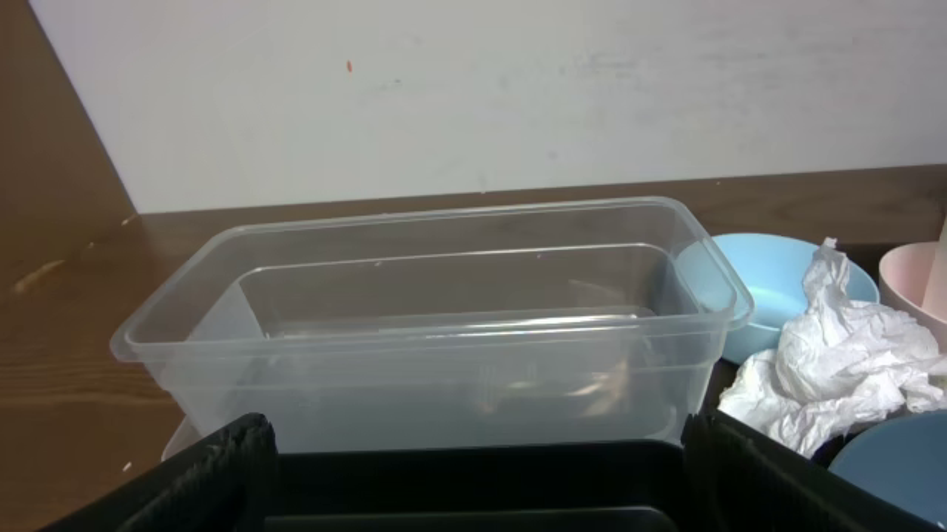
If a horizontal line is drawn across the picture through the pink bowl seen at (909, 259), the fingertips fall below it.
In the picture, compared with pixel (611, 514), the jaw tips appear higher.
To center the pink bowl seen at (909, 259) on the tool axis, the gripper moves 30.3cm to the right and 6.9cm down.
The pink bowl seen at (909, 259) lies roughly 38.7cm from the fingertips.
